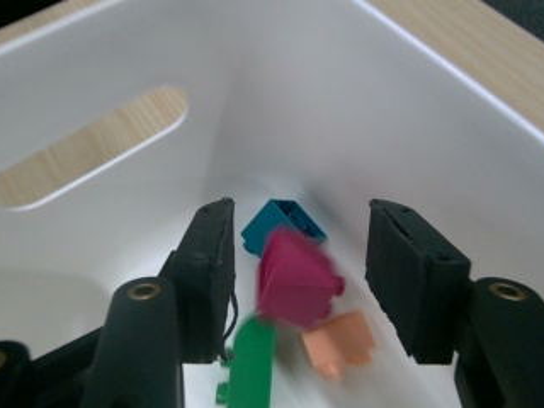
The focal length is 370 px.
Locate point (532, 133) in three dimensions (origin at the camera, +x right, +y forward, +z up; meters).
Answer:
(0.063, 0.089, 0.017)

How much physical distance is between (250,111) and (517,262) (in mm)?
123

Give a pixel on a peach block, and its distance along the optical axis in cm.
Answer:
(339, 340), 17.4 cm

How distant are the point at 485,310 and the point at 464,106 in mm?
61

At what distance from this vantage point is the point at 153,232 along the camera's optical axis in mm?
216

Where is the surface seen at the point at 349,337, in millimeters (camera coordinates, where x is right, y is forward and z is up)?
(37, 175, -63)

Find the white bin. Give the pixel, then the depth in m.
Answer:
[437,145], 0.116 m

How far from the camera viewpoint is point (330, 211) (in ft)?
0.67

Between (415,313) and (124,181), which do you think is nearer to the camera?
(415,313)

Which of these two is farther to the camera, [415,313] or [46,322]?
[46,322]

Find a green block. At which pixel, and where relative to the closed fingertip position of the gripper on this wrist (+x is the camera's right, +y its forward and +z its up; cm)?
(250, 361), offset (-1.8, 6.1, -6.8)

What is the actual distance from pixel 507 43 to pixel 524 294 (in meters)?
0.32

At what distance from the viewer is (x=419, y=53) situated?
10.2 cm

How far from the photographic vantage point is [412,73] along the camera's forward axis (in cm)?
10.8

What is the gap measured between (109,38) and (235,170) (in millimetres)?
108

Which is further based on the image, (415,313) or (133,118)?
(133,118)

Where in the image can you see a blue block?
[281,223]

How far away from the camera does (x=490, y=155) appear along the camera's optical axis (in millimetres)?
102

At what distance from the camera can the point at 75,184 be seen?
0.15m

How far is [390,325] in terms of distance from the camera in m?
0.20

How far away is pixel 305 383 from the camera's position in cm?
19.5
